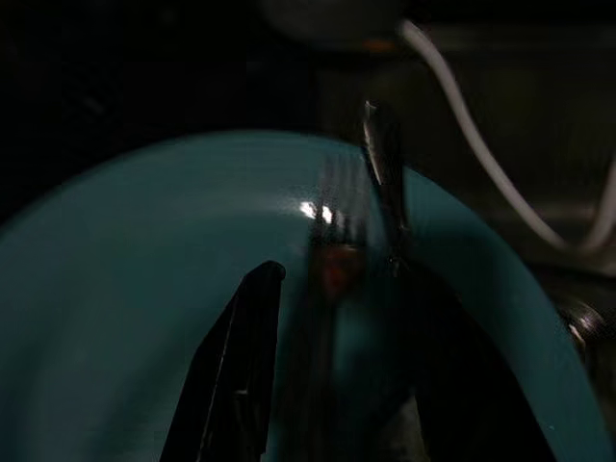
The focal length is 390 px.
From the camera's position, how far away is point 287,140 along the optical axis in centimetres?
16.5

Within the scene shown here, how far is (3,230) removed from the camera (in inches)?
5.97

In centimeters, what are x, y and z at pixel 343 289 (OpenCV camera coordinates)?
(1.2, 2.2, 14.6)

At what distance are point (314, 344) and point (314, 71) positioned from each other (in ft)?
0.592

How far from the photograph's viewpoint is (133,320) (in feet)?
0.461

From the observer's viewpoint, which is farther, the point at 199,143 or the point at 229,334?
the point at 199,143

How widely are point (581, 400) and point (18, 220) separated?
0.206 meters

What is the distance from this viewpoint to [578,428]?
0.373ft

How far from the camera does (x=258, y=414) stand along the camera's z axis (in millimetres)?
75

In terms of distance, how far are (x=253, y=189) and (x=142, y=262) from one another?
0.052m

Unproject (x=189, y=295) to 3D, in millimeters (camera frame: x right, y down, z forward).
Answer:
(-46, 25, 147)

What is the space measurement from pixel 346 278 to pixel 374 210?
0.031 meters

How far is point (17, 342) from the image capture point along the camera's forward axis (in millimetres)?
133

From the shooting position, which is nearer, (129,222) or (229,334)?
(229,334)

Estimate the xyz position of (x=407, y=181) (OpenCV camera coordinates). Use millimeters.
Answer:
(38, -19, 155)

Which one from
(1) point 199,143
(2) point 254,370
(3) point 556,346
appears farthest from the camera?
(1) point 199,143

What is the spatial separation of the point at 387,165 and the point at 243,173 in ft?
0.196

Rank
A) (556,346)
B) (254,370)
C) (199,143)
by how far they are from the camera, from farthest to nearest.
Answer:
(199,143)
(556,346)
(254,370)

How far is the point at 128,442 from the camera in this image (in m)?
0.119

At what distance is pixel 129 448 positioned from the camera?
0.118 m

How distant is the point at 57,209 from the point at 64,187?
0.010m

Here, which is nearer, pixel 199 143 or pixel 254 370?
pixel 254 370

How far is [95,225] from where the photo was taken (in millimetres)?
153
